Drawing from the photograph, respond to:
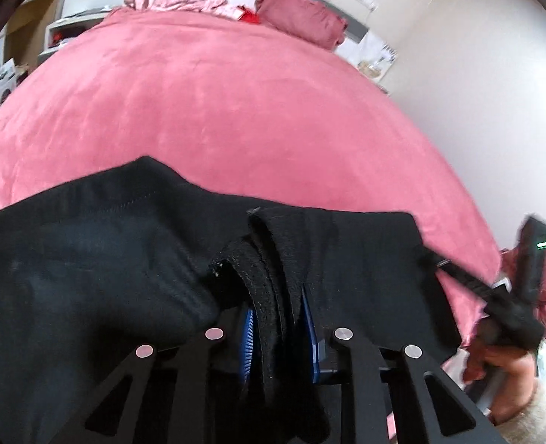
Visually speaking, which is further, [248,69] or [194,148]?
[248,69]

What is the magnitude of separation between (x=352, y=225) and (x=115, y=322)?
20.8 centimetres

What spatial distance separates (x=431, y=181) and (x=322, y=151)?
0.429 m

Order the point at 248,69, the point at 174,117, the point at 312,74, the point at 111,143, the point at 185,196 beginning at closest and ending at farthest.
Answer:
the point at 185,196 < the point at 111,143 < the point at 174,117 < the point at 248,69 < the point at 312,74

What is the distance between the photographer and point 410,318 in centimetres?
18.2

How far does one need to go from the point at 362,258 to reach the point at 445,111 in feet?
6.760

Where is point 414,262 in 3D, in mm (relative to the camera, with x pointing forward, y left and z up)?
(219, -157, -44)

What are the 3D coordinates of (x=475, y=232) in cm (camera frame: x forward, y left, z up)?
(56.1, -69.0, -2.6)

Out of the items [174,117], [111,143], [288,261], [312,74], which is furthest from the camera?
[312,74]

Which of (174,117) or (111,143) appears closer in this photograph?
(111,143)

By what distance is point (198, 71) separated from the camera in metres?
0.320

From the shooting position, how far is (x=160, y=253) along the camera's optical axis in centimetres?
13.6

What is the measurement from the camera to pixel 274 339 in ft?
0.323

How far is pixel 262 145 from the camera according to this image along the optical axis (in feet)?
0.858

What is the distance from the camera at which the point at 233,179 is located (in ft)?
0.700

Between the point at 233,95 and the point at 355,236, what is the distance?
0.869 feet

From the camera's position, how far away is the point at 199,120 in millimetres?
244

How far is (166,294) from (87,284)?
5.5cm

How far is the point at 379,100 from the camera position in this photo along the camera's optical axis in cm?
88.4

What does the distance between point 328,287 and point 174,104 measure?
0.885 ft

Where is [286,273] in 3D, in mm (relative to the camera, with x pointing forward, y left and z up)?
(114, -7, -26)

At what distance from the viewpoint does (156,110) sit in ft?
0.742

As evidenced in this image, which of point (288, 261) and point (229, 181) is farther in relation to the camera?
point (229, 181)
